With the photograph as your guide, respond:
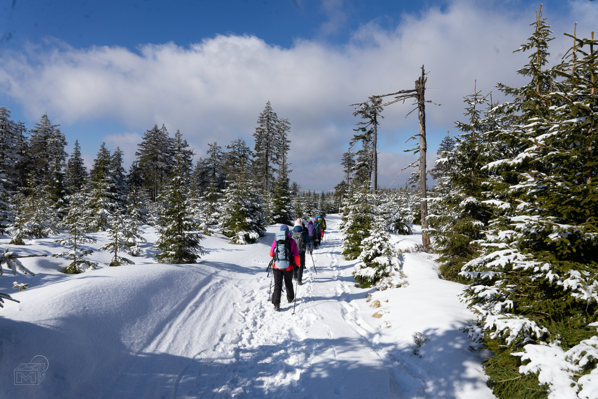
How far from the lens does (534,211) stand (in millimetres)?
3564

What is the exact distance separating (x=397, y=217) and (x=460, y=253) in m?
16.2

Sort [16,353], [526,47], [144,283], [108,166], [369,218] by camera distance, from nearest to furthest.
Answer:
[16,353] → [144,283] → [526,47] → [369,218] → [108,166]

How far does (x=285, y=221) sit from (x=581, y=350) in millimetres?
25340

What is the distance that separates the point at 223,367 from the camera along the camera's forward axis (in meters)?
4.05

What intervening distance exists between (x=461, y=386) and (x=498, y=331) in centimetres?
105

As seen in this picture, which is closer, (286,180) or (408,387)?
(408,387)

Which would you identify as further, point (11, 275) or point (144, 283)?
point (11, 275)

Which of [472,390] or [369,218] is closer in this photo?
[472,390]

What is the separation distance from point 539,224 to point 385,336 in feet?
11.8

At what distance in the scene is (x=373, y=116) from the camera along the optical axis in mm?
24141

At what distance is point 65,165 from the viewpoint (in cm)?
4159

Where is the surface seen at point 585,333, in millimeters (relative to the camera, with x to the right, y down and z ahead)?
(3338, 1561, 2707)

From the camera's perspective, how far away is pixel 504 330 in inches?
130

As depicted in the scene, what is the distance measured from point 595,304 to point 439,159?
719 centimetres

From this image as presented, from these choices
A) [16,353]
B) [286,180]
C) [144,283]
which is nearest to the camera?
[16,353]

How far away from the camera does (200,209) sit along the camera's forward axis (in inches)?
925

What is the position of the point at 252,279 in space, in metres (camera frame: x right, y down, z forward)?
(-1.74, 3.01, 8.71)

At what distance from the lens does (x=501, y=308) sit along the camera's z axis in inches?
144

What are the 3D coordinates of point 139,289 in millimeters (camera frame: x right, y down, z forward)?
(-3709, 2084, 5418)

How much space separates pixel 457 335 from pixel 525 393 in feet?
4.44

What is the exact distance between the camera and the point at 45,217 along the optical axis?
14.3 metres

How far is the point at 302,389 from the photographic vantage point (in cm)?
358
